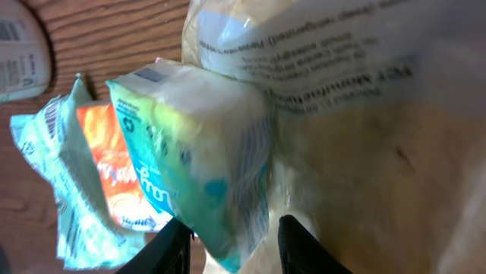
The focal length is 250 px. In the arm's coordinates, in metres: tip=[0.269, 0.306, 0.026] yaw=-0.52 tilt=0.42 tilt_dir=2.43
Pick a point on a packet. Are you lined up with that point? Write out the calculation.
Packet: pixel (134, 214)
Spot straight below the gripper: (240, 226)
Gap right in the image ≈ -0.067 m
Gap up in the image ≈ -0.022 m, after correcting for the viewing angle (in raw pixels, the point is above the landing spot)
Image right, in the arm's axes = (cos(yaw), sin(yaw)) = (cos(-0.52), sin(-0.52)) = (0.868, -0.497)
Image up, in the arm's axes = (-sin(yaw), cos(yaw)) = (0.497, 0.868)
Move = gap right × image right + gap up × image up = -0.067 × (0.868, -0.497) + (-0.022) × (0.497, 0.868) = (-0.069, 0.014) m
Target = tip + move = (0.269, 0.306) + (-0.069, 0.014) = (0.200, 0.320) m
Length of the move = √((-0.069)² + 0.014²) = 0.070 m
Lined up (within 0.02 m)? 0.070 ≥ 0.02, so no
